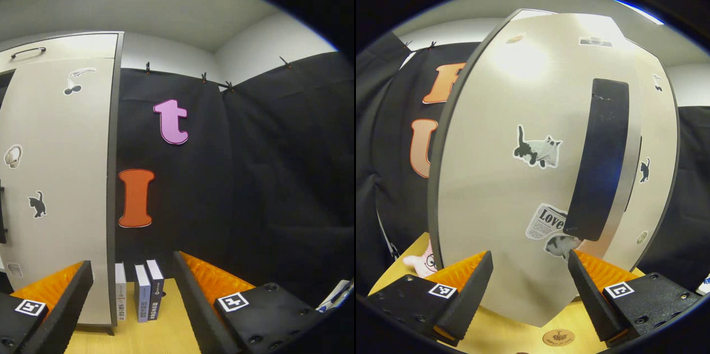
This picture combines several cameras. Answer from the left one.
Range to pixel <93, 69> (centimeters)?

31

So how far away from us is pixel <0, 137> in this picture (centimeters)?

22

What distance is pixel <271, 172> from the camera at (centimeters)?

78

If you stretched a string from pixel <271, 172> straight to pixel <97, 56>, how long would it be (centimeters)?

85

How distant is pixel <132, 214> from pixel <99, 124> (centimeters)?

50

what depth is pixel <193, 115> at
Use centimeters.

90

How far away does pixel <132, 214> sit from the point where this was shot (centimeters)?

72

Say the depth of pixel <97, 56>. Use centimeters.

32

